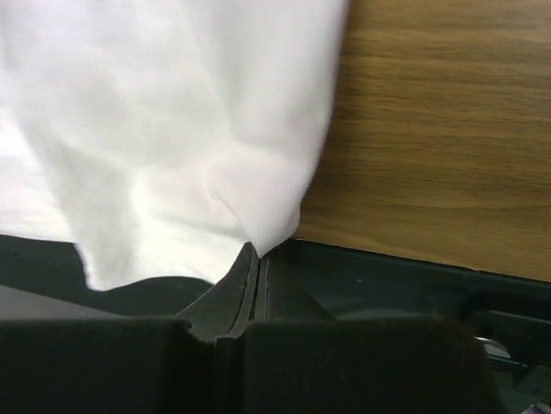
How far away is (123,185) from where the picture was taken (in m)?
0.167

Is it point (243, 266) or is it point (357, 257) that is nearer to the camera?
point (243, 266)

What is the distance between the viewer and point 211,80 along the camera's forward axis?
12.1 cm

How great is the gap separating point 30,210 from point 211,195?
117 mm

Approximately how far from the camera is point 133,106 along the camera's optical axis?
0.138 m

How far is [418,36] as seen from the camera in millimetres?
96

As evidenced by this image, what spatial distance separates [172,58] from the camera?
0.120 metres

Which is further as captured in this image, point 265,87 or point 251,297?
point 265,87

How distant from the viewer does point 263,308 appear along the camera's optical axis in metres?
0.086

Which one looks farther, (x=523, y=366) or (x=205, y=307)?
(x=523, y=366)

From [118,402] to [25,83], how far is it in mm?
153

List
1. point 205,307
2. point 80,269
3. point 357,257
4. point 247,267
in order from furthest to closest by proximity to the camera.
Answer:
point 80,269 > point 357,257 > point 247,267 > point 205,307

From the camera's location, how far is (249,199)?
0.143 meters

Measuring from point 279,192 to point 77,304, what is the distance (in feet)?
0.803

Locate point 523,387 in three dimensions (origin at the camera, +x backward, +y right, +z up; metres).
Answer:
(-0.194, 0.126, -0.092)

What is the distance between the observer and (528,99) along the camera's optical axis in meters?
0.099

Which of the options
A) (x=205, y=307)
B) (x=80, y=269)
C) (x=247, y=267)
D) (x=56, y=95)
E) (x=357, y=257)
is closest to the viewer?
(x=205, y=307)

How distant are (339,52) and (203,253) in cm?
11.0

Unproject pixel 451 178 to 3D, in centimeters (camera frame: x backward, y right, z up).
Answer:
(-12.4, 5.7, 0.9)

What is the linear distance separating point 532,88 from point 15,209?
237 mm

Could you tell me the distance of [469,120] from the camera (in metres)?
0.108

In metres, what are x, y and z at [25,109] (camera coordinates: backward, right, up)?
(-0.152, -0.100, 0.039)
